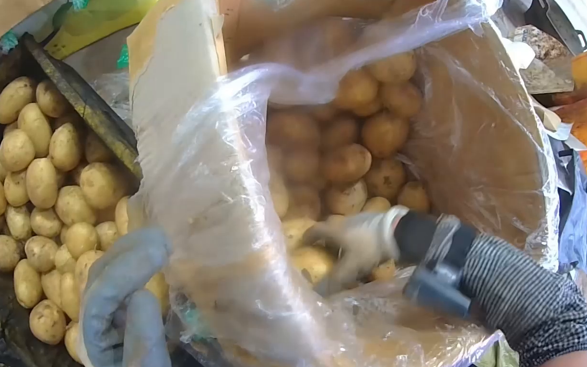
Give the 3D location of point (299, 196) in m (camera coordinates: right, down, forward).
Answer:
(0.010, 0.022, 0.506)

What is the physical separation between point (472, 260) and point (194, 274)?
26.4cm

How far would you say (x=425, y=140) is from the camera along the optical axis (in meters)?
0.464

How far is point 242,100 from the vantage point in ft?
0.685

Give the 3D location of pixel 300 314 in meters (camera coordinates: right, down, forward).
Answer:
(0.005, 0.095, 0.200)

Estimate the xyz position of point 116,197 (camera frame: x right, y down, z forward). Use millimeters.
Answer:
(-275, 14, 400)

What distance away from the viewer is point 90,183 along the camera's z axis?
1.245 feet

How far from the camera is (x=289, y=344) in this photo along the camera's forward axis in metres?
0.197

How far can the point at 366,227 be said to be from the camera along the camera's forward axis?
322 millimetres

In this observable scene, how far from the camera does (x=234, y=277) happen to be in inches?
8.31

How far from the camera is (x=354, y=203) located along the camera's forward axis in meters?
0.534

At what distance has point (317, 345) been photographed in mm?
200

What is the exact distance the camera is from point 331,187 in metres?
0.542
